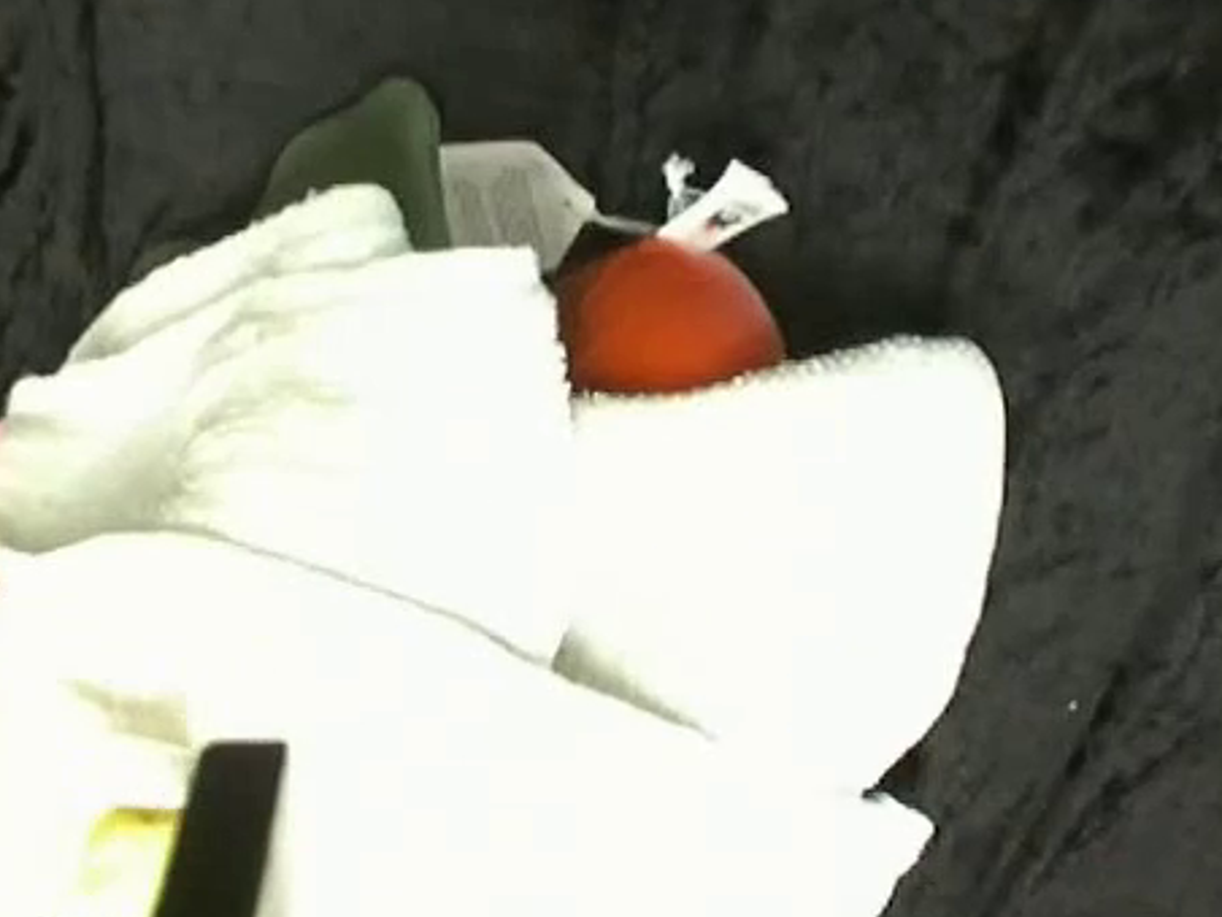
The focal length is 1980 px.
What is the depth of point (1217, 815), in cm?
60.6
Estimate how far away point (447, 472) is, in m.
0.436
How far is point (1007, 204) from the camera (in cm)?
50.9
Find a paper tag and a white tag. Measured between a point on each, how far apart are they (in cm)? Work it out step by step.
Paper tag: pixel (523, 206), depth ~ 50.5 cm
White tag: pixel (717, 212), depth ~ 48.4 cm
Offset in the image plane ~ 4.7 cm
Depth offset = 50.5 - 48.4 = 2.1 cm
Straight-line distance = sqrt(offset in the image plane**2 + depth offset**2) = sqrt(4.7**2 + 2.1**2) = 5.1 cm
